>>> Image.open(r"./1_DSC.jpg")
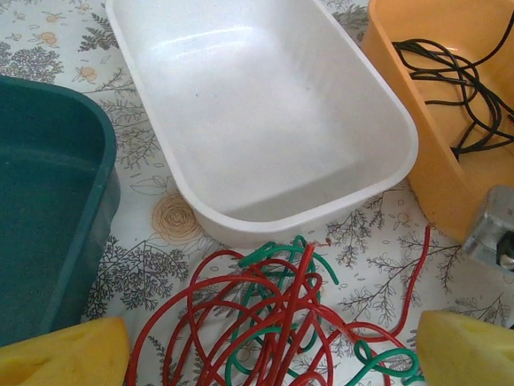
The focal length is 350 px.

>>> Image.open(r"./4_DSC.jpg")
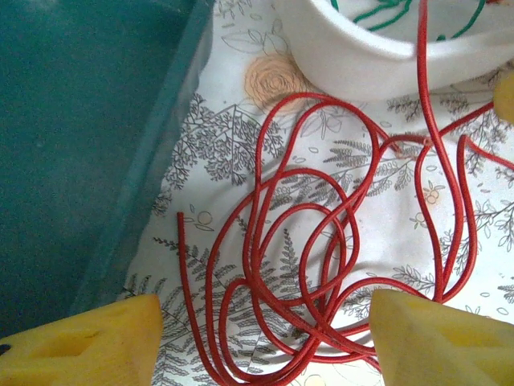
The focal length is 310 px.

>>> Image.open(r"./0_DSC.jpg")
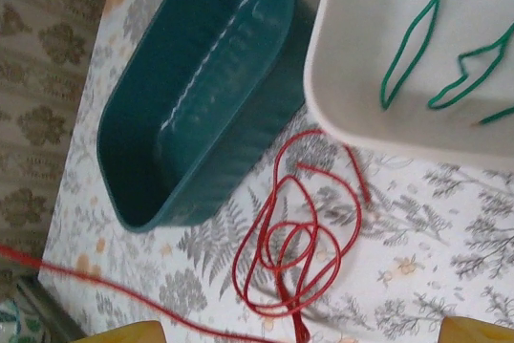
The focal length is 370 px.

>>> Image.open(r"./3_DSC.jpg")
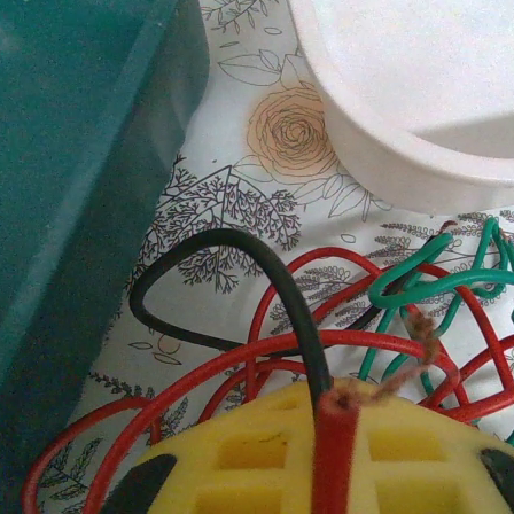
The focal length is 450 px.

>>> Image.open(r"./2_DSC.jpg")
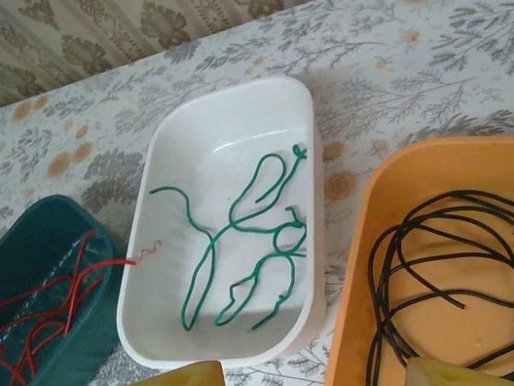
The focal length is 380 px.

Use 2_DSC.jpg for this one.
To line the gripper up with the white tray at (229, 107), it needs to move 0.076 m to the left.
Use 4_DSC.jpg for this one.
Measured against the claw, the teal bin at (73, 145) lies left.
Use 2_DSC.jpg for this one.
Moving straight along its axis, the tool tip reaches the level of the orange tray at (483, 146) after 0.176 m.
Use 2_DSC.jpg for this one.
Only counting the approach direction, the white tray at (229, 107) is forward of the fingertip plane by 0.312 m.
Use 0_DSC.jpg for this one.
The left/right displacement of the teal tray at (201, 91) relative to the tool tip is 0.098 m to the left.
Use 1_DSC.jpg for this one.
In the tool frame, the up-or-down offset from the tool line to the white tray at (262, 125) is 0.005 m up.
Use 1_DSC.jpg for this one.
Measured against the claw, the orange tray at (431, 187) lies right.
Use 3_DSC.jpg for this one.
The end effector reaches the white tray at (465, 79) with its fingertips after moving 0.056 m to the right, 0.052 m up and 0.118 m forward.
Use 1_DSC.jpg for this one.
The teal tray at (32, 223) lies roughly 0.210 m from the fingertips.
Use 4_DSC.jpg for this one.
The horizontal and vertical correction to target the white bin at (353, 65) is 0.041 m to the right and 0.062 m up.
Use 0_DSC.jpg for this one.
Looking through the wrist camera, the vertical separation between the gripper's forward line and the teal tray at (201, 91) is 0.007 m up.
